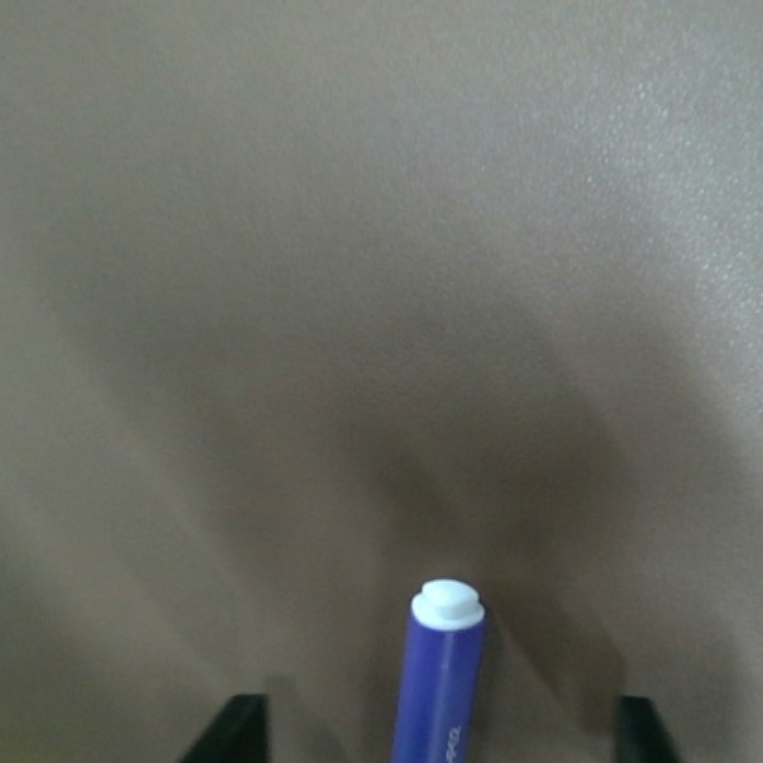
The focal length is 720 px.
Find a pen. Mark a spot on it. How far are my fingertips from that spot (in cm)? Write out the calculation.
Where the fingertips would meet: pixel (440, 723), depth ≈ 16.4 cm
Pen: pixel (437, 732), depth ≈ 14.9 cm
Ahead = object depth - fingertip depth = 14.9 - 16.4 = -1.5 cm
Right of the fingertips ≈ 0.0 cm
Down from the fingertips ≈ -0.4 cm
Straight-line distance = √(ahead² + right² + down²) = √((-1.5)² + 0.0² + (-0.4)²) = 1.6 cm
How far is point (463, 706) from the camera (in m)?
0.15
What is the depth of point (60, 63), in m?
0.14
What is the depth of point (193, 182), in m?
0.14
